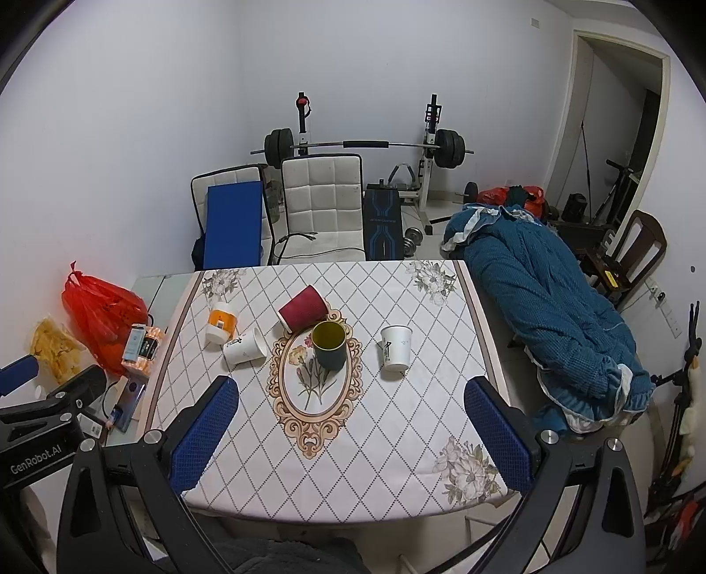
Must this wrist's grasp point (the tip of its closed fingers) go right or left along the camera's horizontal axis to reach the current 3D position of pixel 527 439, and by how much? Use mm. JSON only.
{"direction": "right", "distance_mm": 54}

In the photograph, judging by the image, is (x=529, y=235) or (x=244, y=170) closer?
(x=244, y=170)

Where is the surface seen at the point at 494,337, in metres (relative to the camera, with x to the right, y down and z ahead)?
(0.900, 0.235, 1.519)

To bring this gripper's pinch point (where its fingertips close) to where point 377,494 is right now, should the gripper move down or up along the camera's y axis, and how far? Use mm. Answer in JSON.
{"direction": "down", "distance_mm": 342}

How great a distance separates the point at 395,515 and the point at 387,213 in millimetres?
1964

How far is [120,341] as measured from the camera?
57.0cm

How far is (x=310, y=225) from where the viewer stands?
143.9cm

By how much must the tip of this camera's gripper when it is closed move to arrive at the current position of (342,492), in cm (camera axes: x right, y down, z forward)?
(-1.7, 33.8, 30.4)

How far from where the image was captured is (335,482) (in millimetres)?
448

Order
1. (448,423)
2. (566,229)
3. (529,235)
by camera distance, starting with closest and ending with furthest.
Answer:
(448,423), (529,235), (566,229)

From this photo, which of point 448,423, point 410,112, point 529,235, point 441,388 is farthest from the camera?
point 410,112

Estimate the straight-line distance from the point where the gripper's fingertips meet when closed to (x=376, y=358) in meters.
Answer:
0.518

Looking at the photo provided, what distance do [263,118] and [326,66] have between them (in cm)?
67.2

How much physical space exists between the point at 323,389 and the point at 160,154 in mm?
1196

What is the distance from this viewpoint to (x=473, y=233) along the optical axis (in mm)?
1661

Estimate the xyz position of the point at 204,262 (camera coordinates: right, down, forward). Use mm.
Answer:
(-725, -187, 1206)

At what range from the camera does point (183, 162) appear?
1.072m

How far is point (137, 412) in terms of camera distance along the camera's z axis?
1.667ft

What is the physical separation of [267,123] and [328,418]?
7.345 feet

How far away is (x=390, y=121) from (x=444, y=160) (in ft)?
1.857

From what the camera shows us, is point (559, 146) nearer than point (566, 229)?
Yes

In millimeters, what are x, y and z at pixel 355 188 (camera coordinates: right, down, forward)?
(25, -566, 1309)

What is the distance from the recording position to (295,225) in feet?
4.696

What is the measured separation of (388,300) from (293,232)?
2.957 feet

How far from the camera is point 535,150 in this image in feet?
6.516

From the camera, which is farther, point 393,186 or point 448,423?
point 393,186

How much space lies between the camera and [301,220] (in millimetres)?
1416
